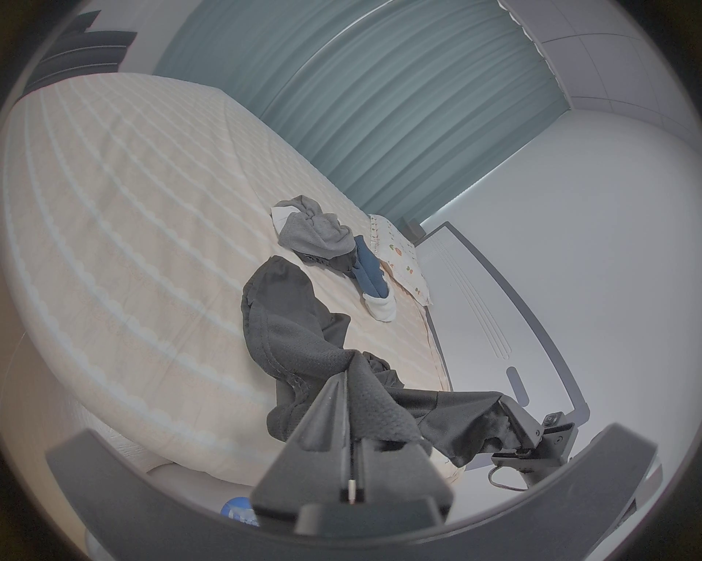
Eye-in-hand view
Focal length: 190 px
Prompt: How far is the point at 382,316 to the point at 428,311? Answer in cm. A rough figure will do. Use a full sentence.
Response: The distance separating the point at 382,316 and the point at 428,311 is roughly 54 cm.

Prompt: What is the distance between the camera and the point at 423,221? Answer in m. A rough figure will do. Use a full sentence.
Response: The point at 423,221 is at a depth of 1.73 m.

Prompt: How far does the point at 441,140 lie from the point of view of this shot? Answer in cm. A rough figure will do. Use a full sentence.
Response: Relative to the camera, the point at 441,140 sits at a depth of 126 cm.

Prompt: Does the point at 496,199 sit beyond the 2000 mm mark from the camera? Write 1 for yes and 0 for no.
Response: 0

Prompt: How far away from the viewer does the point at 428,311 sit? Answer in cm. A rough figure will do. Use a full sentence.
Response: From where the picture was taken, the point at 428,311 is about 101 cm away.

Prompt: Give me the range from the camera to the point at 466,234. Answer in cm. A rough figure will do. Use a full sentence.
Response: Seen from the camera, the point at 466,234 lies at a depth of 116 cm.

